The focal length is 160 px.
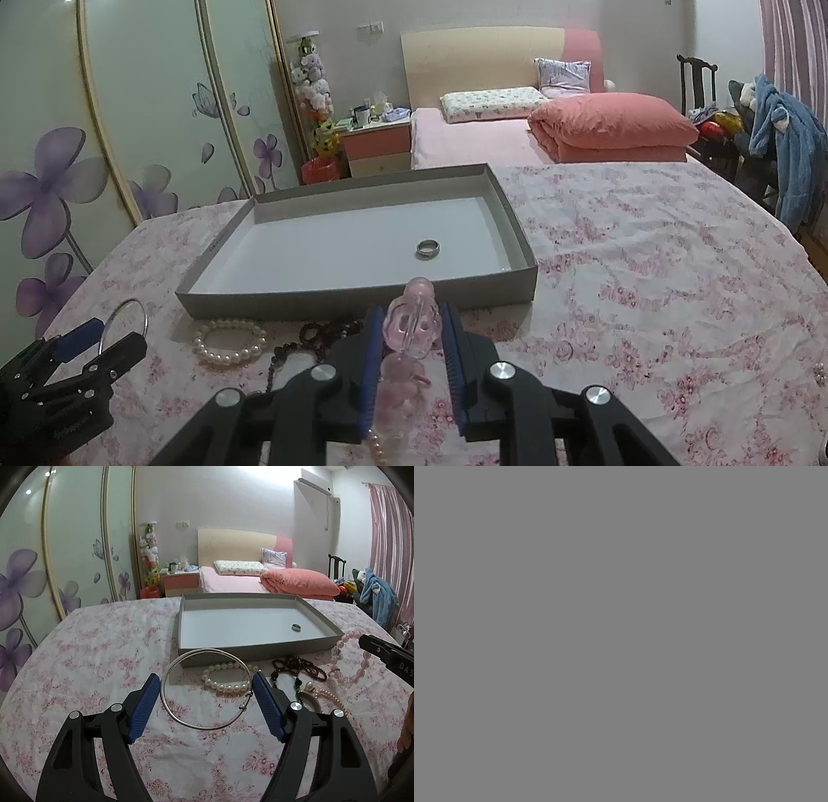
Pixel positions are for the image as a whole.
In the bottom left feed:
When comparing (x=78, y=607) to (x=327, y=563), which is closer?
(x=78, y=607)

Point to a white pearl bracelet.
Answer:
(225, 686)

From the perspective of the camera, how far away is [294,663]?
22.4 cm

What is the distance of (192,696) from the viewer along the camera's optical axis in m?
0.189

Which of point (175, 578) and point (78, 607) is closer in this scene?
point (78, 607)

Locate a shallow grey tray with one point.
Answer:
(234, 651)

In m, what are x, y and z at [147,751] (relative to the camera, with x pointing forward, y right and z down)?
(0.124, -0.060, 0.122)

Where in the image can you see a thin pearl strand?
(328, 696)

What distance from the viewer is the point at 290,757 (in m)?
0.040

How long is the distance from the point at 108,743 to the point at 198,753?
0.378ft

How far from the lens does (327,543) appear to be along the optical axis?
2.005 m

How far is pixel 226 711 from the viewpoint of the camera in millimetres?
171

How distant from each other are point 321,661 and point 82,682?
40.9 cm

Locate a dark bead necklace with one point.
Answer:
(297, 668)

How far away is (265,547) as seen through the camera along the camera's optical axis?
6.592 feet

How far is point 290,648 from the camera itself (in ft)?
0.757

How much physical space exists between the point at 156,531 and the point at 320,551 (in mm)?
2830

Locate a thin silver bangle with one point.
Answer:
(204, 728)

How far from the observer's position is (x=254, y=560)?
2.106 m

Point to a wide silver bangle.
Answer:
[310, 698]

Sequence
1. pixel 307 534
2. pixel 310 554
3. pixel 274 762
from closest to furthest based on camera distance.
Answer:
pixel 274 762, pixel 307 534, pixel 310 554

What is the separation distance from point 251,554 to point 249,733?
7.798ft

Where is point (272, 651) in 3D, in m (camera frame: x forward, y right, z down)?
(0.229, 0.100, 0.027)
